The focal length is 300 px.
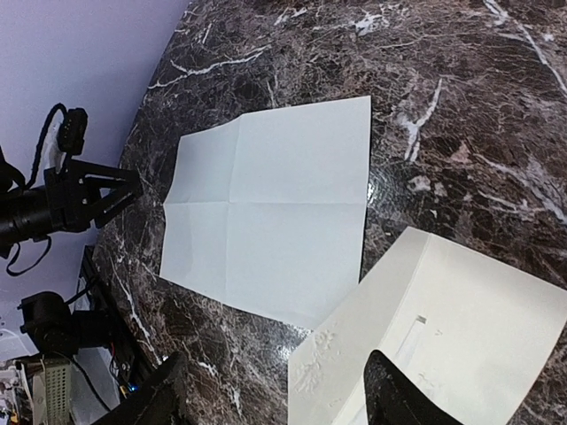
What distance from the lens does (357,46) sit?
23.6 cm

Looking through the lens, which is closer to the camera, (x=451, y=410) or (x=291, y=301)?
(x=451, y=410)

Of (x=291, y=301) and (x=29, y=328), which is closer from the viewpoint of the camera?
(x=291, y=301)

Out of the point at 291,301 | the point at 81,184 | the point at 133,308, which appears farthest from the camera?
the point at 133,308

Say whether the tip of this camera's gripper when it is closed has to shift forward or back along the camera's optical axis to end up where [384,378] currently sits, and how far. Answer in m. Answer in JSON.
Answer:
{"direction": "back", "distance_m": 0.019}

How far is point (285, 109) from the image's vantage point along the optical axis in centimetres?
27.5

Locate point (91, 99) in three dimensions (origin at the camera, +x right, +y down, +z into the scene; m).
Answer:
(-0.327, -0.202, 0.447)

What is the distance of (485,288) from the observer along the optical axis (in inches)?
6.06

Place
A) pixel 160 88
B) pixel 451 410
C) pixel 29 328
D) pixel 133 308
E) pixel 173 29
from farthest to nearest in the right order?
1. pixel 173 29
2. pixel 160 88
3. pixel 133 308
4. pixel 29 328
5. pixel 451 410

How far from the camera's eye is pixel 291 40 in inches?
11.22

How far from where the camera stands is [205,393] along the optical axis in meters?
0.286

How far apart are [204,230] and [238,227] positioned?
0.052 metres

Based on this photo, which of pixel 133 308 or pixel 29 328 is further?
pixel 133 308

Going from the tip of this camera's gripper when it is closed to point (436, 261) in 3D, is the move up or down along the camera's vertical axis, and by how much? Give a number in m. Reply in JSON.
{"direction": "up", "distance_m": 0.021}

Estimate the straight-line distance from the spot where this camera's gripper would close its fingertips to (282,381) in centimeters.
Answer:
16.7

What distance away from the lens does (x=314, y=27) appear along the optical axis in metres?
0.268

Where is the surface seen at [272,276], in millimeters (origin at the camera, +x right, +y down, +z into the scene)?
(-3, 54, 256)

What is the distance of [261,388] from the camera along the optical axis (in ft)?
0.799

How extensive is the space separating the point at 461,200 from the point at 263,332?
19.0 cm

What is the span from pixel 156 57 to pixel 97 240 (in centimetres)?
37.0

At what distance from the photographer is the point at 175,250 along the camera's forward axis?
0.348 meters

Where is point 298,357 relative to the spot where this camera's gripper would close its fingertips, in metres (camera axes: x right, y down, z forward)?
(0.015, 0.044, 0.093)

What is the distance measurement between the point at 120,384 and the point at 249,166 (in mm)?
414

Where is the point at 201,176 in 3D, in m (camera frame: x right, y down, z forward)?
(-0.084, -0.042, 0.337)

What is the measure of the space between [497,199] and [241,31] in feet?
1.134

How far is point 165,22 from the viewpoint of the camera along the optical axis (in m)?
0.477

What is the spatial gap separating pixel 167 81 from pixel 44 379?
2.451 feet
